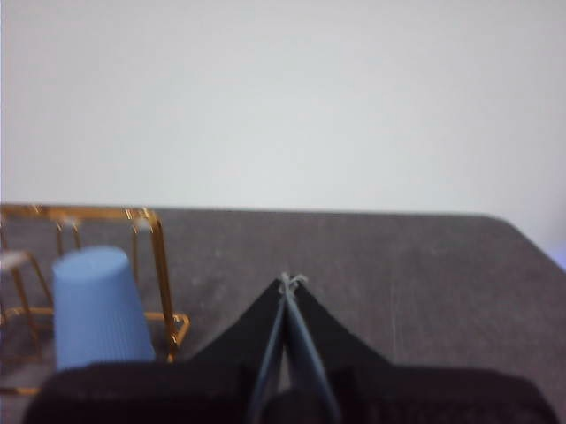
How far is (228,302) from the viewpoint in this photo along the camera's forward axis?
526 mm

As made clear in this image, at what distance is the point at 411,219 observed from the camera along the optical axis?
0.785 m

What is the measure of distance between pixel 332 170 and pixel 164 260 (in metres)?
0.459

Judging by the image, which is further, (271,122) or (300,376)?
(271,122)

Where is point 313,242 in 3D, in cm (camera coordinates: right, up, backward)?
(4.0, -5.5, -68.8)

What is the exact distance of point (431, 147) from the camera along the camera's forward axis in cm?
75.6

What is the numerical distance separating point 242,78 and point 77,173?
381 mm

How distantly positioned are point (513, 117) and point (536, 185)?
0.479 feet

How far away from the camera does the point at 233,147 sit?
0.772m

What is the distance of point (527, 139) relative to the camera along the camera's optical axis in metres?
0.735

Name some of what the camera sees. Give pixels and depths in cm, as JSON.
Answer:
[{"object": "cup", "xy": [98, 306], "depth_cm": 31.9}, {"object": "rack", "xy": [158, 256], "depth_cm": 38.5}]

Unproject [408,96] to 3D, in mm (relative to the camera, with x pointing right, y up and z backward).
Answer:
(212, 206, -720)

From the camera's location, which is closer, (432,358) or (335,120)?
(432,358)

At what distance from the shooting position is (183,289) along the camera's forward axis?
0.552 m

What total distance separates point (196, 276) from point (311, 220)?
271mm

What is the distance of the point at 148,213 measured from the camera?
370 mm

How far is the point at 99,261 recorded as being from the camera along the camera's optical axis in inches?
13.32

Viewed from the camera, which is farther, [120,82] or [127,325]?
[120,82]
